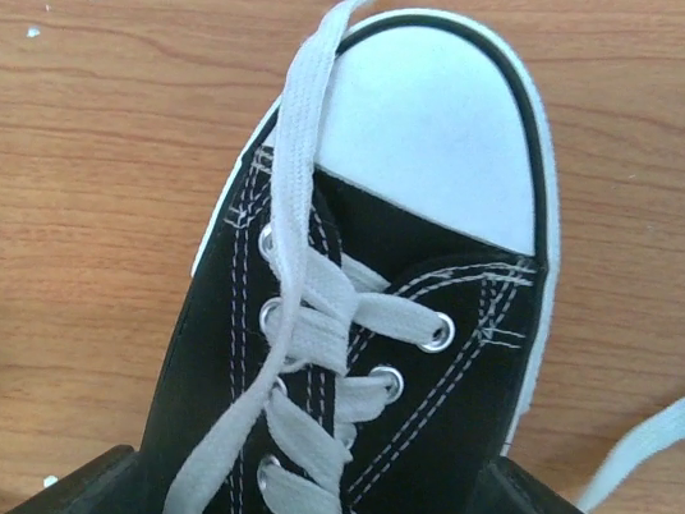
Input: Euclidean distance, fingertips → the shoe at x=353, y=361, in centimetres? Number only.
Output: 2.6
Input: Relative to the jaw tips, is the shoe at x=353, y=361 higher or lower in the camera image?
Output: higher
